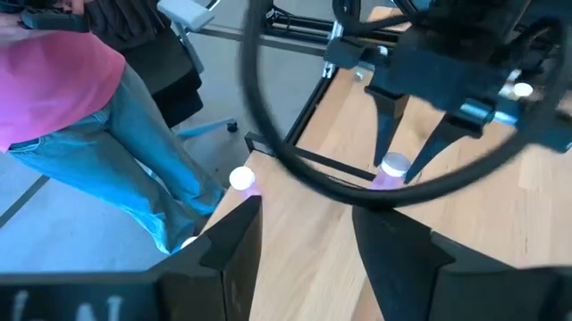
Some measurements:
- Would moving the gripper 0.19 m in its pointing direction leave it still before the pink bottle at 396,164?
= No
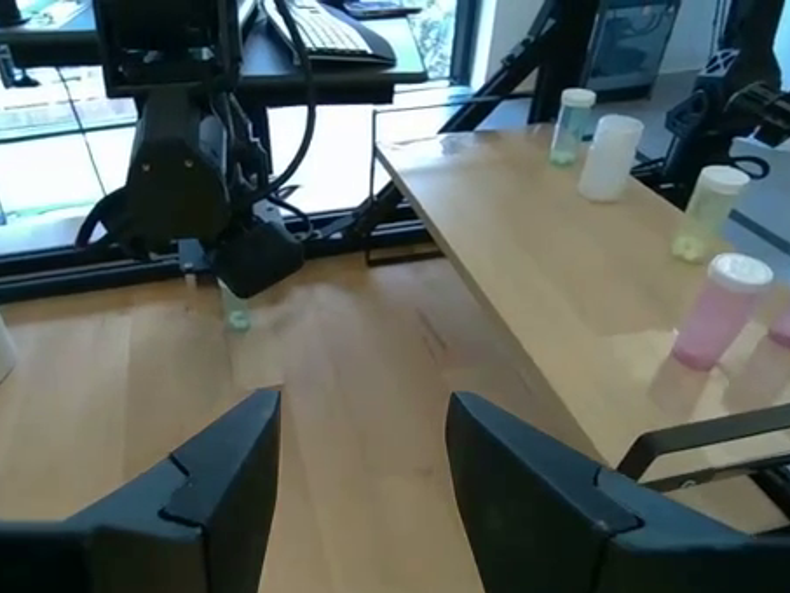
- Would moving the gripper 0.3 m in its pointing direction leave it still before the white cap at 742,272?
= No
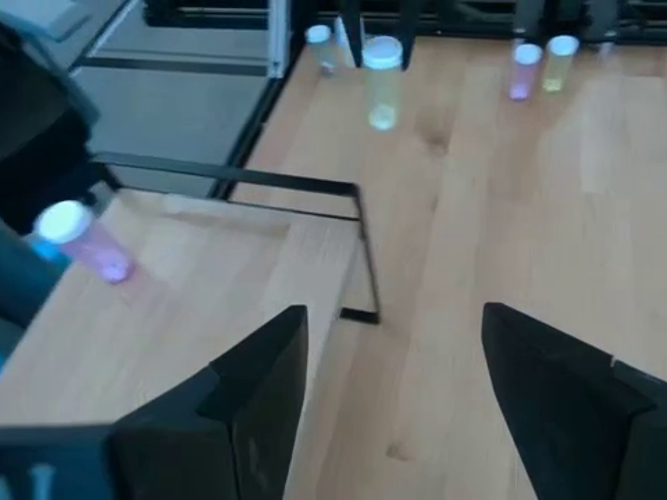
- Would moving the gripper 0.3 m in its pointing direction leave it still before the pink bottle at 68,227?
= No
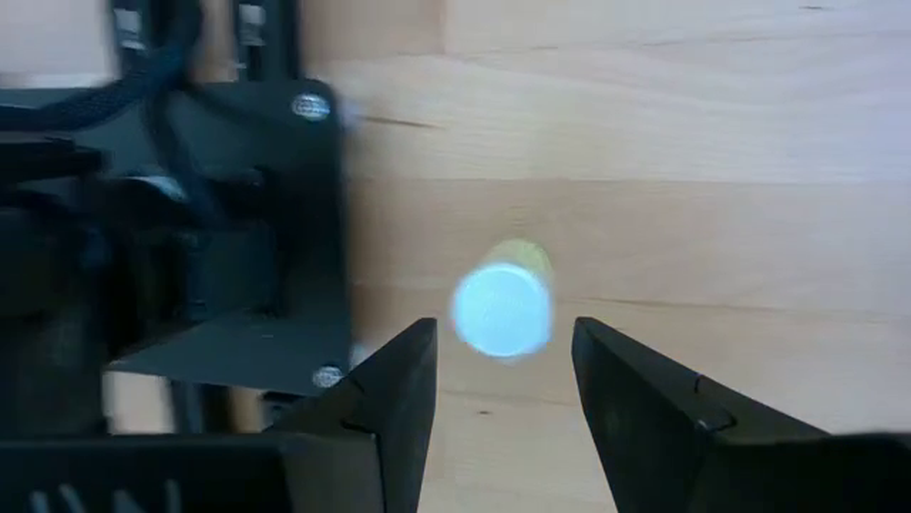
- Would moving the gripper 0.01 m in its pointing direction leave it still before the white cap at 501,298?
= Yes
